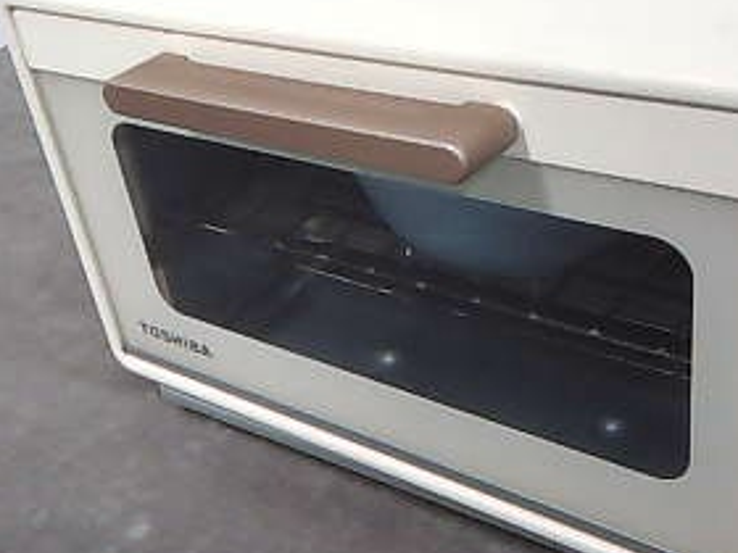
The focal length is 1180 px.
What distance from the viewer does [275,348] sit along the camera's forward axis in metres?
0.46

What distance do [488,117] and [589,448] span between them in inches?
4.82

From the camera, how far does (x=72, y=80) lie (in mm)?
429

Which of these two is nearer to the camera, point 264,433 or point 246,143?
point 246,143

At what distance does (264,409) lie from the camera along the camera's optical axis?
1.583 feet

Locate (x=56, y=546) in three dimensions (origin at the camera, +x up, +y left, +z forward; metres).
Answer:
(-0.111, 0.128, 0.474)

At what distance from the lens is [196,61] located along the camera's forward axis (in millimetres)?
382

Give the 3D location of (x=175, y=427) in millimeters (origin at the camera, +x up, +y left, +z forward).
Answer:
(-69, 87, 529)

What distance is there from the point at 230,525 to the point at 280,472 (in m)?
0.03

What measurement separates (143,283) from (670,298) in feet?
0.77

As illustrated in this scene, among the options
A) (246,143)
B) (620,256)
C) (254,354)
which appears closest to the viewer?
(620,256)

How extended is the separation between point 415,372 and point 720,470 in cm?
10.7

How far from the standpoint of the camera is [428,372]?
0.41 metres

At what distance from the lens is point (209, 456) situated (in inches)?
20.03

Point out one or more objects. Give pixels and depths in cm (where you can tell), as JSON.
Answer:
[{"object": "oven", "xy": [570, 211], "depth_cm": 33.2}, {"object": "blue bowl", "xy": [491, 248]}]

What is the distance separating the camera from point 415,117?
32.7 centimetres

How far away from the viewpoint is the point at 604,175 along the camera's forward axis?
1.047ft
